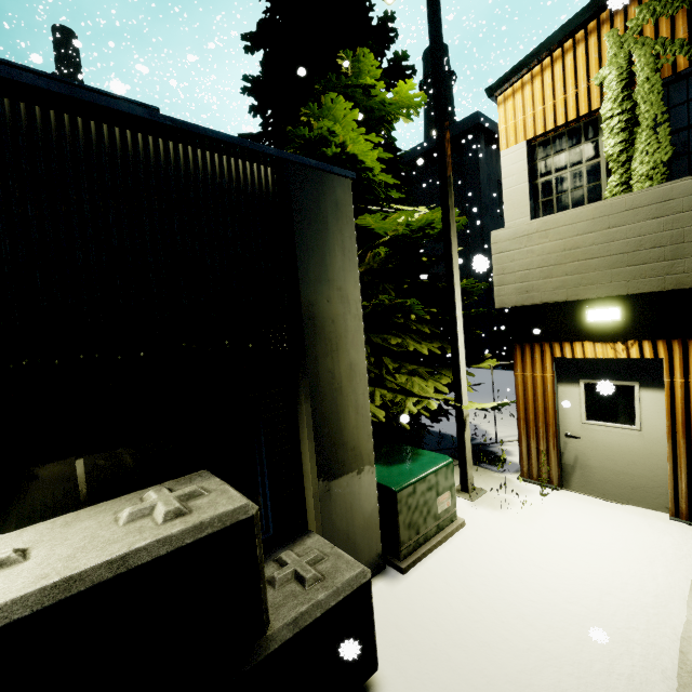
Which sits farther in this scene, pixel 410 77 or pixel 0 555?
pixel 410 77

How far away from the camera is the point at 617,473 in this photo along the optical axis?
588cm

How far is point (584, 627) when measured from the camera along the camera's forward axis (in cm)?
347

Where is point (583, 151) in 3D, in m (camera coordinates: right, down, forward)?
(3.99, -3.26, 5.82)

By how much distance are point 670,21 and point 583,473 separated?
275 inches

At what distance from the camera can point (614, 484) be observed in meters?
5.93

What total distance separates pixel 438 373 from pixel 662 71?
5.77 meters

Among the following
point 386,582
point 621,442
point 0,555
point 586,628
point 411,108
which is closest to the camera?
point 0,555

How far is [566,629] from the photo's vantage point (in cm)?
347

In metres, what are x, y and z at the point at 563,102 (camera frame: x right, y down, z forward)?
(3.68, -4.12, 5.84)

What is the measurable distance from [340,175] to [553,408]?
5.55m

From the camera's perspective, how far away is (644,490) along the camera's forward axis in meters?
5.62

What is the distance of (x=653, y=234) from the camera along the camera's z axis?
16.4ft

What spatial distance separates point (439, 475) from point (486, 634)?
1.90 meters

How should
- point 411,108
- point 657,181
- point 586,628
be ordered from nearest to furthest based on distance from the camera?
point 586,628, point 657,181, point 411,108

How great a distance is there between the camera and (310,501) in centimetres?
397

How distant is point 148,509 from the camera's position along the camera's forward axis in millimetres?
2334

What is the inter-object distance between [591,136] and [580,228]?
5.06 ft

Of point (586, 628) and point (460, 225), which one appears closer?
point (586, 628)

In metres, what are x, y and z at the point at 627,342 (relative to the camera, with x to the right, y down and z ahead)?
(4.49, -0.06, 5.51)

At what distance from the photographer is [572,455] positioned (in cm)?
638

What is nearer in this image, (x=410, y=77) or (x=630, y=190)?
(x=630, y=190)

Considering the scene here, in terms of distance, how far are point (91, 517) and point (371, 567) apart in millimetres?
3365
